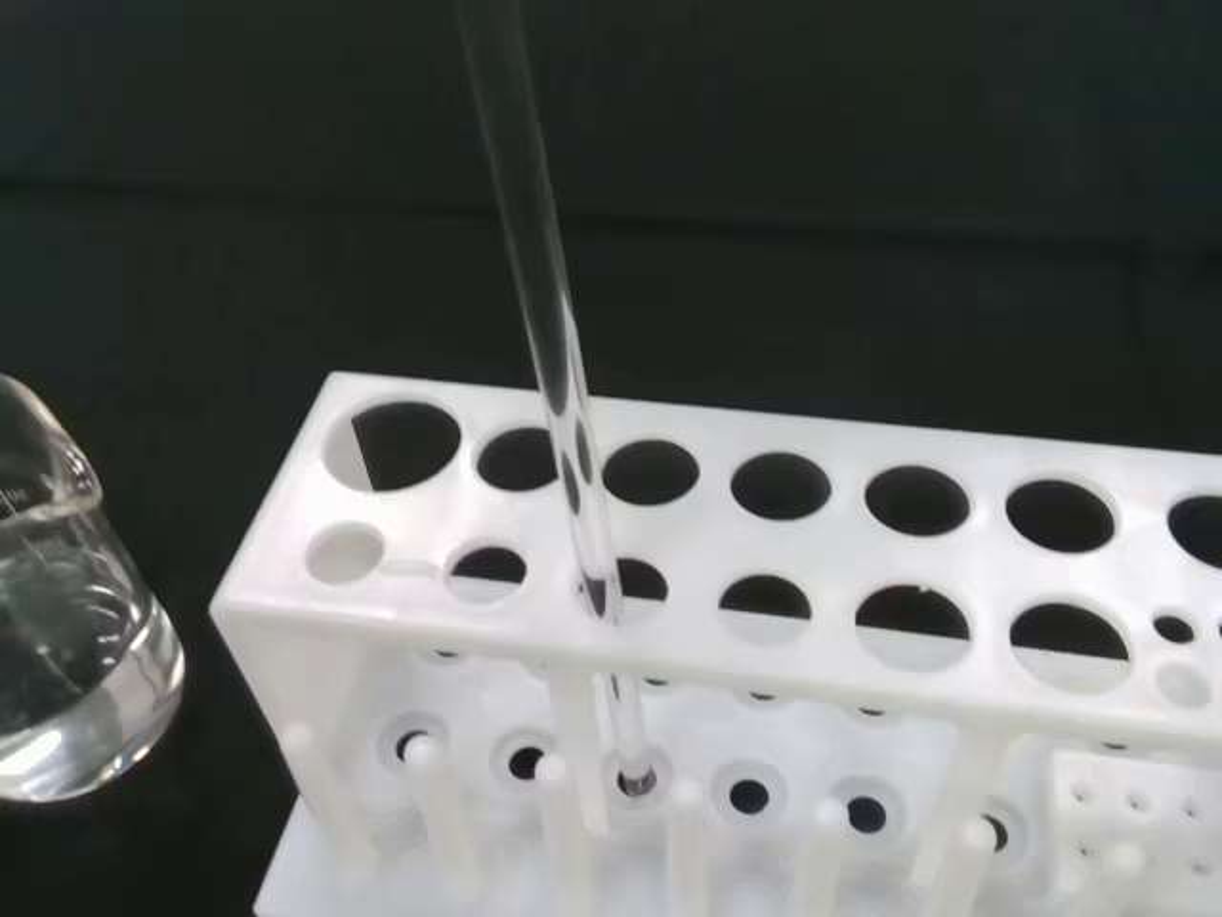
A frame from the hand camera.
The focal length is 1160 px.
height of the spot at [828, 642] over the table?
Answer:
88 mm
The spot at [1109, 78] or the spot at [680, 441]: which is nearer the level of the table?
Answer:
the spot at [1109, 78]
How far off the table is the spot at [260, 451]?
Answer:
0 mm
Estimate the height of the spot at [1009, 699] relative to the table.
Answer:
89 mm
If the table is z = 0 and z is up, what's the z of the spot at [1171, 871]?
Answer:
18 mm
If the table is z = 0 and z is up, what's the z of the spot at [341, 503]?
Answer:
87 mm
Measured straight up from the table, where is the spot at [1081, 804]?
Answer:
15 mm
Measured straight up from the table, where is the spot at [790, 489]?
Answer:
78 mm
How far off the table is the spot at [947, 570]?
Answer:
89 mm
